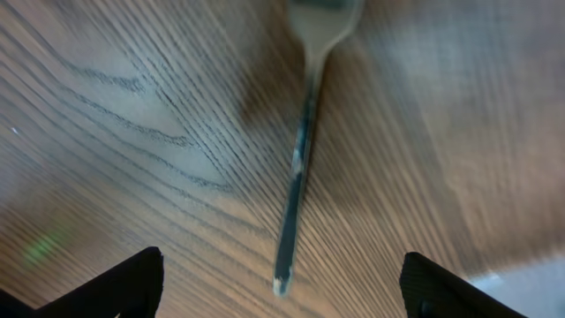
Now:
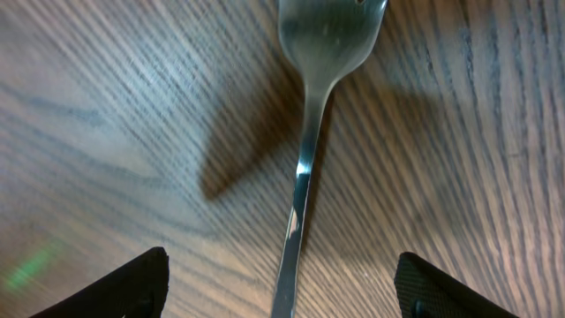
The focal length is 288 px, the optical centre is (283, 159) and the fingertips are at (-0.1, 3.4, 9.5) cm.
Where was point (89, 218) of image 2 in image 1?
[119, 178]
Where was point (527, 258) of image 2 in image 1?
[475, 191]
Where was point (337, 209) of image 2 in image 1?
[330, 157]
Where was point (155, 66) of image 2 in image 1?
[190, 39]
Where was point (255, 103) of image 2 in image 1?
[269, 68]
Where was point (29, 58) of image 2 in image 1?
[86, 35]
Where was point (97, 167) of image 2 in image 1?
[132, 129]
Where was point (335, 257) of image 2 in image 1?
[329, 201]
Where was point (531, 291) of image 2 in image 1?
[480, 219]
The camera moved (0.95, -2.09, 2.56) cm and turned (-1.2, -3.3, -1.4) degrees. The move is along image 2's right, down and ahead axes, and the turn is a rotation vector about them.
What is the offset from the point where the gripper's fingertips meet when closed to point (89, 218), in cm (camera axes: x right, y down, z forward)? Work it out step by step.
Same point in image 1: (119, 178)
Lens distortion: small
Corrected for the turn = (119, 178) rotated by (1.2, 3.3, 1.4) degrees = (140, 168)
Parallax in x = 140 - 89 = 51 px
Pixels from centre = 140 - 283 = -143 px
Depth = (focal length * move right - pixels from centre * move ahead) / parallax = (288 * 0.95 - (-143) * 2.56) / 51 = (273.6 - (-366.08)) / 51 = 639.68 / 51 = 12.5 cm
Right of the camera = (x - centre x) * depth / focal length = (89 - 283) * 12.5 / 288 = -8.4 cm
Down from the camera = (y - centre y) * depth / focal length = (218 - 159) * 12.5 / 288 = 2.6 cm
From the fingertips = (right, down, depth) - fingertips = (-8.4, 2.6, 12.5) - (-0.1, 3.4, 9.5) = (-8.3, -0.8, 3.0) cm
Between the fingers? no
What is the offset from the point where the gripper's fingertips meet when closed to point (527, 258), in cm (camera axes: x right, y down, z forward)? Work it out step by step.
Same point in image 1: (475, 191)
Lens distortion: small
Corrected for the turn = (475, 191) rotated by (1.2, 3.3, 1.4) degrees = (499, 191)
Parallax in y = 191 - 258 = -67 px
Pixels from centre = 191 - 159 = 32 px
Depth = (focal length * move down - pixels from centre * move ahead) / parallax = (288 * (-2.09) - 32 * 2.56) / (-67) = (-601.92 - 81.92) / (-67) = -683.84 / (-67) = 10.2 cm
Right of the camera: about 8.8 cm
Down from the camera: about 3.5 cm
From the fingertips = (right, down, depth) - fingertips = (8.8, 3.5, 10.2) - (-0.1, 3.4, 9.5) = (8.9, 0.1, 0.7) cm
Between the fingers? no
